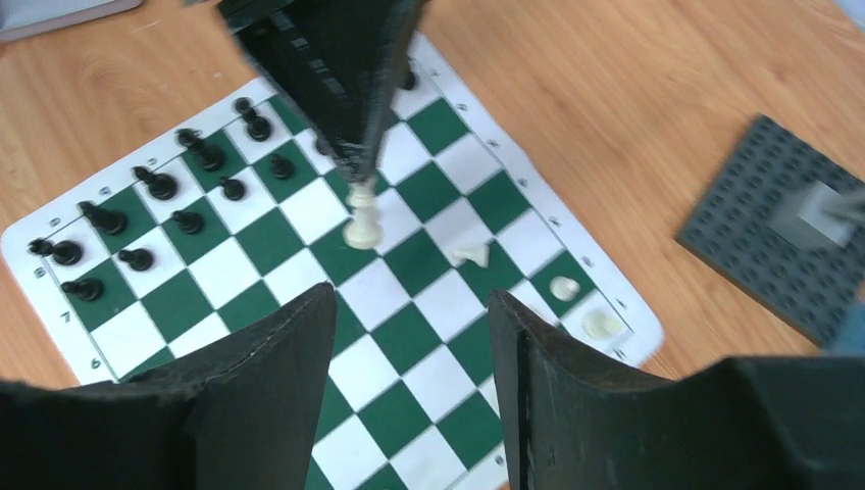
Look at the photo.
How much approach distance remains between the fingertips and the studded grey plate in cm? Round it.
12 centimeters.

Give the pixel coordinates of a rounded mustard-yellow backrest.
Rounded mustard-yellow backrest not visible.

